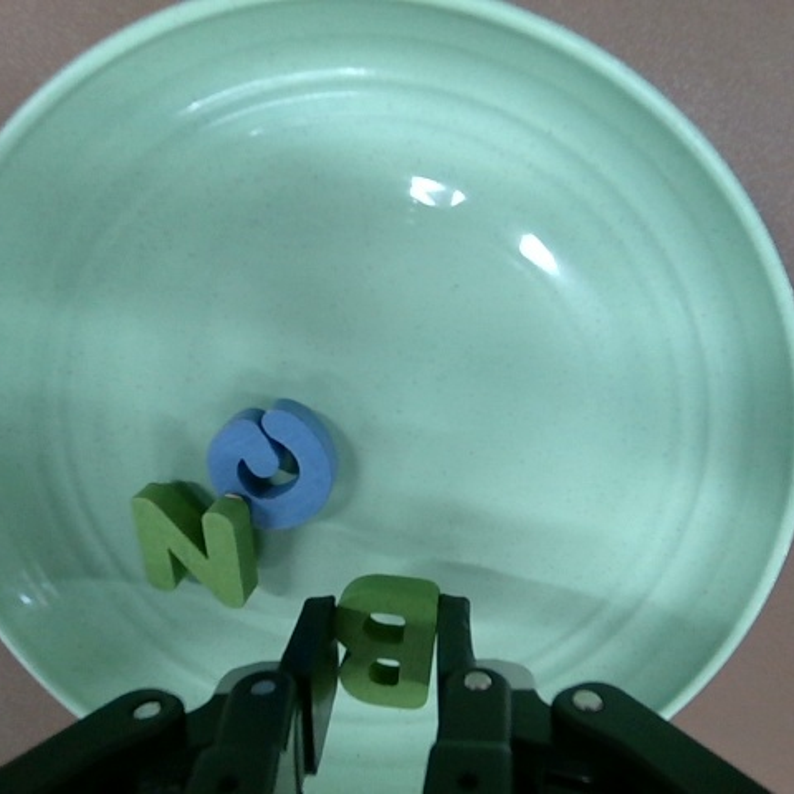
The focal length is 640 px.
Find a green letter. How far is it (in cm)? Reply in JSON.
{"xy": [182, 538], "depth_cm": 15.8}
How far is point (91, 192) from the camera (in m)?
0.138
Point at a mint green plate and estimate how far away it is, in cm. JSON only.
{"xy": [420, 219], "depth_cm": 14.5}
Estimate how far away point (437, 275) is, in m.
0.148
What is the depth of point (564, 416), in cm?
15.6
